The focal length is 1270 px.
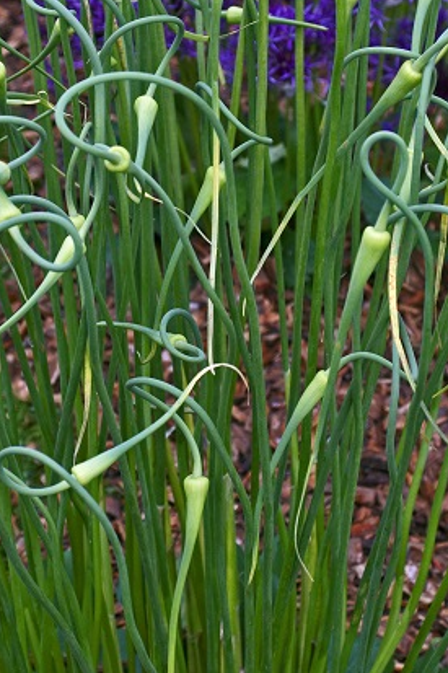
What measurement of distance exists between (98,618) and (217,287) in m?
0.36

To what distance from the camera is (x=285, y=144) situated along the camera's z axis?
2.23m

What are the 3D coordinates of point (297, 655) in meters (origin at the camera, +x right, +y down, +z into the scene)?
(0.08, 0.34, 1.37)

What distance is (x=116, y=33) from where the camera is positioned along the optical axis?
817 millimetres

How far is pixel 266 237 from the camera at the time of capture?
2.42 m

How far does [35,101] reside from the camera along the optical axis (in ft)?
3.63

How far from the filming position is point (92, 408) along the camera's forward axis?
1.16 metres

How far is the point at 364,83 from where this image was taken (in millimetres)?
1134

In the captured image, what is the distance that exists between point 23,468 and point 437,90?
1.24 meters

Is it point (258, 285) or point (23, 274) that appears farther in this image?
point (258, 285)

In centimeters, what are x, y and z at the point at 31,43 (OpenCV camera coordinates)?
(-18, -28, 118)

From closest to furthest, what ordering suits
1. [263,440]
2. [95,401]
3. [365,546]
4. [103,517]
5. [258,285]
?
1. [103,517]
2. [263,440]
3. [95,401]
4. [365,546]
5. [258,285]

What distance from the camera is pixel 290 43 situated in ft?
6.83

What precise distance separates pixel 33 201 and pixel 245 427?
143cm

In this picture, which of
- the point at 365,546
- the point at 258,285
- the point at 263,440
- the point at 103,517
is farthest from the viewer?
the point at 258,285

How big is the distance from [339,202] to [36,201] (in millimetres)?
377

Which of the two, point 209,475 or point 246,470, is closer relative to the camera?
point 209,475

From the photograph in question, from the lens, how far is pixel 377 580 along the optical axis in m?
1.09

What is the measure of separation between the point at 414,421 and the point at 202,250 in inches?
56.6

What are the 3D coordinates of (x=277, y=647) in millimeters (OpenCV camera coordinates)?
(50, 294, 1226)

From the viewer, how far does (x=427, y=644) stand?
1714mm

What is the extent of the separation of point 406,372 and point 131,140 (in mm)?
319
